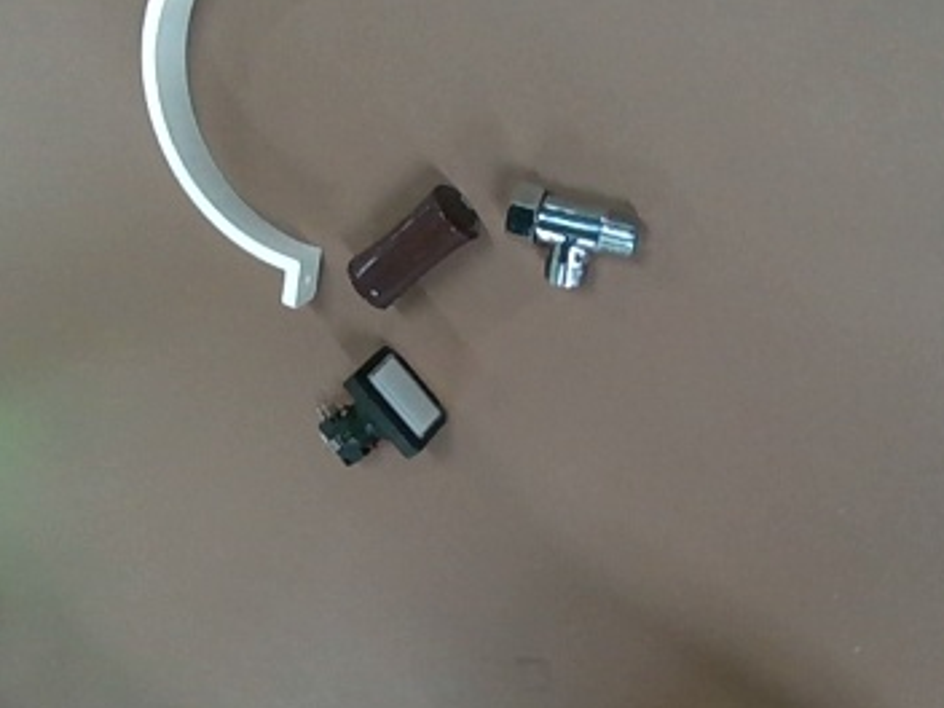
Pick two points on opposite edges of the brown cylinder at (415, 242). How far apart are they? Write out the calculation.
True size ≈ 6.5 cm
Endpoints: (357, 290), (466, 203)
Apparent size = √((466 − 357)² + (290 − 203)²) = 139 px
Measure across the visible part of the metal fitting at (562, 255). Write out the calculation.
True size ≈ 3.8 cm
Endpoints: (552, 285), (580, 204)
Apparent size = √((580 − 552)² + (285 − 204)²) = 86 px
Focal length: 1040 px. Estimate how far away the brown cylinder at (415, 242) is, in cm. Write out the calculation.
Depth = focal length × true size ÷ apparent size = 1040 × 6.5 ÷ 139 = 48.6 cm
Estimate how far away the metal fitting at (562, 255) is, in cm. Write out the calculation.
Depth = focal length × true size ÷ apparent size = 1040 × 3.8 ÷ 86 = 46.0 cm
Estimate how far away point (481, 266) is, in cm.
49.7
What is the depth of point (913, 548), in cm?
51.6
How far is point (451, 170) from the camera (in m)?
0.477
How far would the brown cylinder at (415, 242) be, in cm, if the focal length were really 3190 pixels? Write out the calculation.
Depth = focal length × true size ÷ apparent size = 3190 × 6.5 ÷ 139 = 149.2 cm
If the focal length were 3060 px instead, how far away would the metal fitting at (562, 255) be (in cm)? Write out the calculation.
Depth = focal length × true size ÷ apparent size = 3060 × 3.8 ÷ 86 = 135.2 cm
